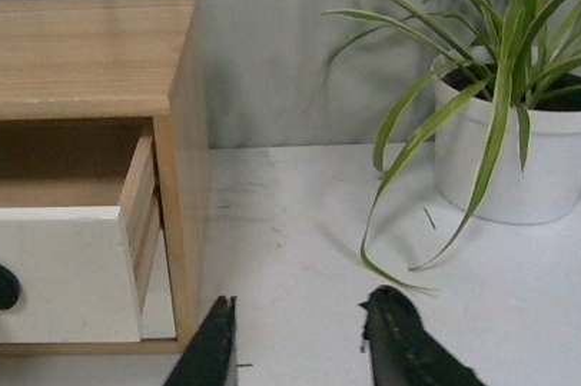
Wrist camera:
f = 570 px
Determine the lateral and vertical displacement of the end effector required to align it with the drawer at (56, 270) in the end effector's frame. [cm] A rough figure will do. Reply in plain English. Shift 9 cm to the left and 10 cm down.
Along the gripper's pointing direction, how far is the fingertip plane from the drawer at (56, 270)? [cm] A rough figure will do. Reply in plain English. Roughly 13 cm ahead of the tips.
